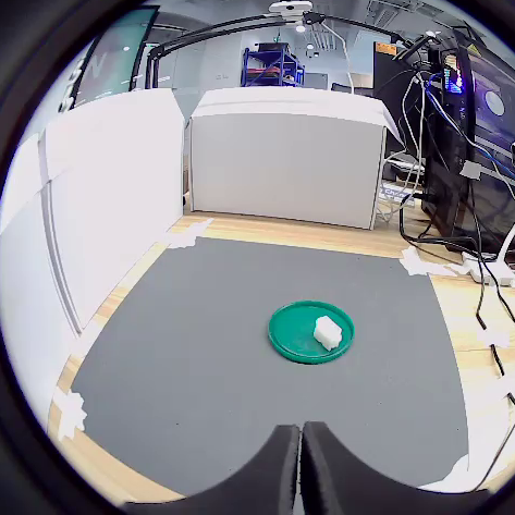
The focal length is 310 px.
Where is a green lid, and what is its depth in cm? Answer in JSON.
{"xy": [292, 323], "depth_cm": 31.4}
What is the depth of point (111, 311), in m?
0.30
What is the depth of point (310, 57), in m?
4.23
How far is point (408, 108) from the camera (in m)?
0.50
